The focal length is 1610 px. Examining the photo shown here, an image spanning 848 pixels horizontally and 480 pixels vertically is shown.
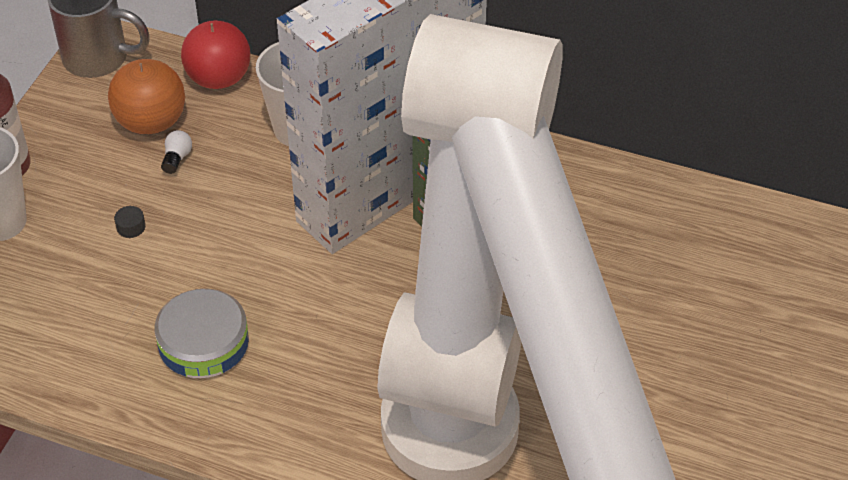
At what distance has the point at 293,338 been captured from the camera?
1.52m

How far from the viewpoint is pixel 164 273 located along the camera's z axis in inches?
61.86

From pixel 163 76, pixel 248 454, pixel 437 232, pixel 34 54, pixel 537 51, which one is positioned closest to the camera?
pixel 537 51

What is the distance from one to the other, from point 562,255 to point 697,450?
357mm

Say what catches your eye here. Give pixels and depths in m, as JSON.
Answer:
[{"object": "mug", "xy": [94, 35], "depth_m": 1.705}, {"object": "box", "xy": [352, 108], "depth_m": 1.462}]

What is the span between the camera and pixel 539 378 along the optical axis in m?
1.17

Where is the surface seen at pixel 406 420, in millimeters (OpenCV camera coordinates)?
(-15, 159, 1418)

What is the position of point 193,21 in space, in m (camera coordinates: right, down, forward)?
(-0.430, -0.407, 3.001)

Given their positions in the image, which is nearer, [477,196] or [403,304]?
[477,196]

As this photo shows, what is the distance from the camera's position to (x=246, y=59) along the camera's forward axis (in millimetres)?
1710

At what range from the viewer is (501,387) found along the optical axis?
1.33 m

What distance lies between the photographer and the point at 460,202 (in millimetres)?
1244

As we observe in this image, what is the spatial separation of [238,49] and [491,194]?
1.949 ft

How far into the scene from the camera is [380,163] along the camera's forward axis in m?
1.55

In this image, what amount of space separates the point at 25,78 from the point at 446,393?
5.864 ft

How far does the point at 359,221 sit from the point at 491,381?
12.66 inches

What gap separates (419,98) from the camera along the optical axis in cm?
119.5

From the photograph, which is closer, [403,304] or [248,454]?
[403,304]
